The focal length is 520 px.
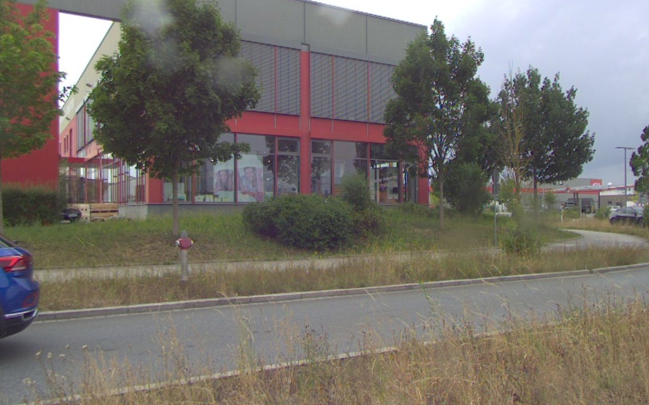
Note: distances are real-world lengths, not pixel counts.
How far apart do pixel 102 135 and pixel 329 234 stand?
8405mm

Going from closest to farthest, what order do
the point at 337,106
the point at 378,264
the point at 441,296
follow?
the point at 441,296 → the point at 378,264 → the point at 337,106

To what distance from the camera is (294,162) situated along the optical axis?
28329 mm

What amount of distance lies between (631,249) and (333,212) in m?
9.46

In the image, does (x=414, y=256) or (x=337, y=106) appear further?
(x=337, y=106)

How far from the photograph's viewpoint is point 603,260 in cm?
1667

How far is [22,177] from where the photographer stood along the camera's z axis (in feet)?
67.8

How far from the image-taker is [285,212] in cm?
1797

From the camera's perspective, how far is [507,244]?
53.2 ft

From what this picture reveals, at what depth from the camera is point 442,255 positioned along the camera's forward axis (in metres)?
13.4

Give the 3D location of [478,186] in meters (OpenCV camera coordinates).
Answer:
(8.78, -0.90, 30.89)

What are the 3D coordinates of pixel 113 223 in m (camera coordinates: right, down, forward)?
(-7.49, 0.72, 18.08)

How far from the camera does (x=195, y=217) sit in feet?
67.6

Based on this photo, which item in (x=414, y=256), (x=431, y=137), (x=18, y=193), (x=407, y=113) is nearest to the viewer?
(x=414, y=256)

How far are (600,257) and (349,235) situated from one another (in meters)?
8.12

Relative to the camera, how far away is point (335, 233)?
18792 millimetres

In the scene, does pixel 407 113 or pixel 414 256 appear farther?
pixel 407 113

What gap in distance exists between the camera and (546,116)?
27.0 m

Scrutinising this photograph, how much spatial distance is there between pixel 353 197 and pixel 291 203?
424cm

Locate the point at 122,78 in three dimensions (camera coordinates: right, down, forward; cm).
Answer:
(-577, -340, 1453)

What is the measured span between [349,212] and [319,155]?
13.6m

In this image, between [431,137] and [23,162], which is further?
[431,137]

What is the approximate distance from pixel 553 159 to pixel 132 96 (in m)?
21.2
